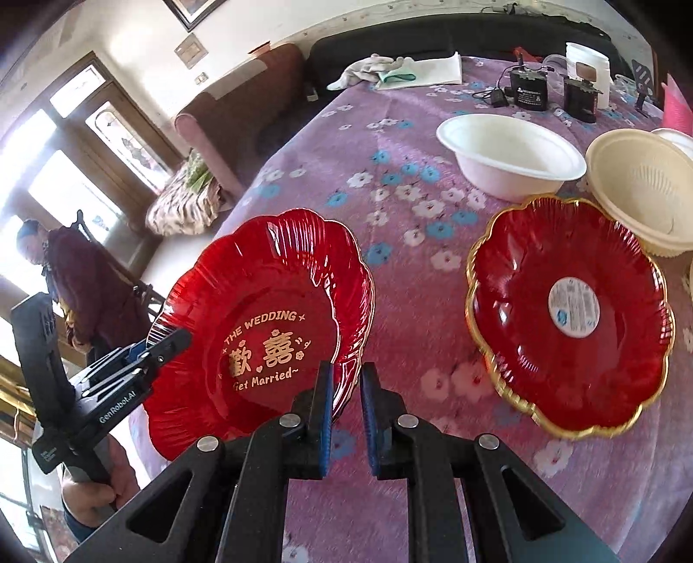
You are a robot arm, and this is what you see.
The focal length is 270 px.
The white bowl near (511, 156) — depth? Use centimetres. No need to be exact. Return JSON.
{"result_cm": 19}

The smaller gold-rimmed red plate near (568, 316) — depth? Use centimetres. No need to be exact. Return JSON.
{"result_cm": 13}

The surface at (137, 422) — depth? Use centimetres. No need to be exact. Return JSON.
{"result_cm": 22}

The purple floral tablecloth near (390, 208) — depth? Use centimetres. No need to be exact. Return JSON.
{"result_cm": 23}

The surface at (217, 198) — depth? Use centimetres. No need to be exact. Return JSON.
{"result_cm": 135}

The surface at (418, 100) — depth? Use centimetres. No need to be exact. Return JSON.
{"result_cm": 33}

